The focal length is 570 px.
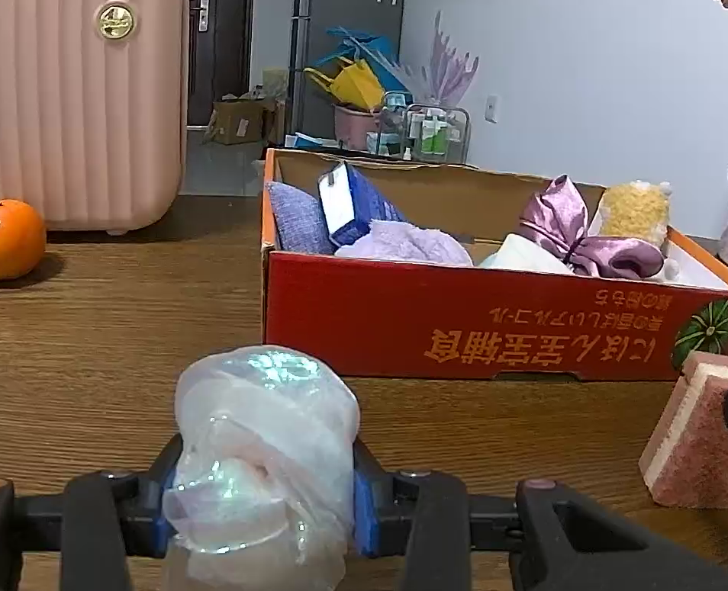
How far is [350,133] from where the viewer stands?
8.818ft

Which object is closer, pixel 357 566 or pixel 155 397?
pixel 357 566

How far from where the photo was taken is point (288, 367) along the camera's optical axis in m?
0.129

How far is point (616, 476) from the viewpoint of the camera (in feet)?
0.858

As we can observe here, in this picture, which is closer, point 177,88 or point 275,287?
point 275,287

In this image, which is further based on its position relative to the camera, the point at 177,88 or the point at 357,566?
the point at 177,88

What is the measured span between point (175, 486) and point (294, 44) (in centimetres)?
312.9

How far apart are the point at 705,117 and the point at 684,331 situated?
2.773 ft

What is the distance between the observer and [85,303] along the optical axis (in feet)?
1.115

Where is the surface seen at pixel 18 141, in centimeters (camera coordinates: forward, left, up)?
(36.8, 25.9, 12.2)

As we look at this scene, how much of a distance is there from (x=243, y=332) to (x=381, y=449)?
121 mm

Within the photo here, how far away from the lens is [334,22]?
9.067 ft

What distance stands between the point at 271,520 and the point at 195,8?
4.833 metres

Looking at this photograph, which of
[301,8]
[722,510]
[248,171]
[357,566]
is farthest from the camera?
[248,171]

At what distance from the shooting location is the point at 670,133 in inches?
40.98

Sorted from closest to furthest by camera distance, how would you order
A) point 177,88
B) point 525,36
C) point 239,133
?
point 177,88 → point 525,36 → point 239,133

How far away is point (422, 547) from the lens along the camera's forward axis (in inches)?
3.04

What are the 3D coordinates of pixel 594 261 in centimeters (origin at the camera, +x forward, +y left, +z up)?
(34.8, -15.0, 2.2)

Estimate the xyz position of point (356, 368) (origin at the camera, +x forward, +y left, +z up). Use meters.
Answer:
(0.306, 0.004, -0.039)

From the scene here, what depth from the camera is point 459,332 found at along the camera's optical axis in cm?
30.3

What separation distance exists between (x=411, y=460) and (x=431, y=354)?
0.069 m

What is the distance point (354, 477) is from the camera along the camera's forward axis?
4.63 inches

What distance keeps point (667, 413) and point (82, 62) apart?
43.4 centimetres
